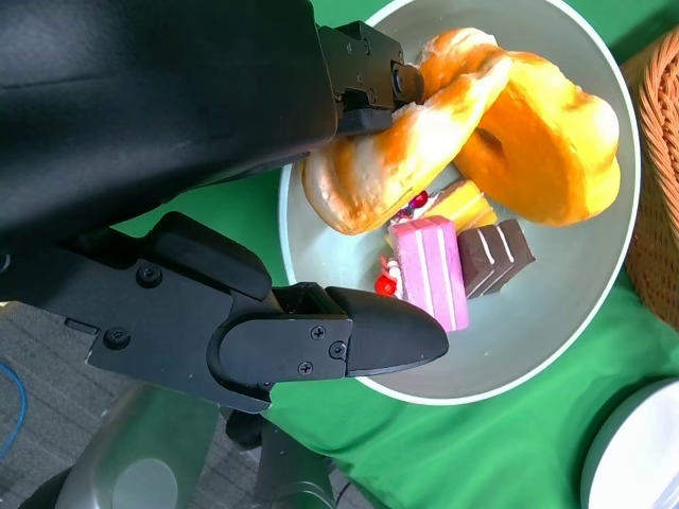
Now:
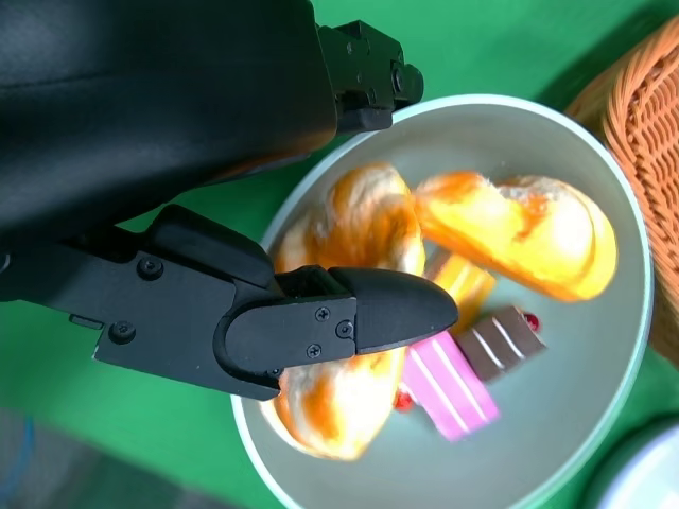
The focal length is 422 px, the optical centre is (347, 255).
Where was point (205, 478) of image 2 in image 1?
hidden
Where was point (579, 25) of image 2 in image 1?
[608, 20]
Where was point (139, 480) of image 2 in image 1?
[178, 423]
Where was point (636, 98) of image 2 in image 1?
[667, 71]
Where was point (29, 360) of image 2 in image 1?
hidden
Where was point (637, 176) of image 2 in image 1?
[663, 137]
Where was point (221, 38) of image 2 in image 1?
on the gripper
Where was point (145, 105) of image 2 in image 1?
on the gripper
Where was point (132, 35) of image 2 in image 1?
on the gripper
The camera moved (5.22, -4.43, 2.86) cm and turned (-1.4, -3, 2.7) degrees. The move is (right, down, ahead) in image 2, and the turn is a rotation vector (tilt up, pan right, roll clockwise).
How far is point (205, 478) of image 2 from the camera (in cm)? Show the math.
Match in image 1: hidden, so can't triangulate
Estimated depth ≈ 25.6 cm
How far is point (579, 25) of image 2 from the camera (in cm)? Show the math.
Match in image 1: (608, 20)
Lens distortion: small
With the camera's turn undone = (608, 20) rotated by (1.4, 3, -2.7) degrees = (631, -15)
Shift in x = 631 - 579 = 52 px
Pixels from centre = 631 - 347 = 284 px
Depth = (focal length × move right - pixels from centre × move ahead) / shift = (422 × 5.22 - 284 × 2.86) / 52 = (2202.84 - 812.24) / 52 = 1390.6 / 52 = 26.7 cm
